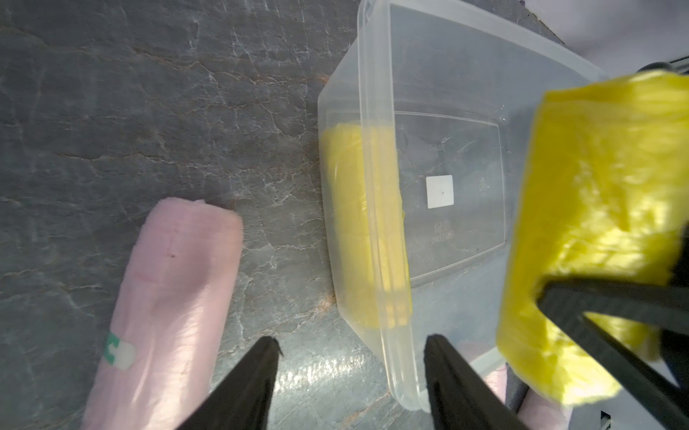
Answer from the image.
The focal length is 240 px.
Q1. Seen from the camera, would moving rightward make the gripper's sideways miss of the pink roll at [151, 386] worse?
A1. Yes

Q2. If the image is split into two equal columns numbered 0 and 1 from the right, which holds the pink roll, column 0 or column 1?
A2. Column 1

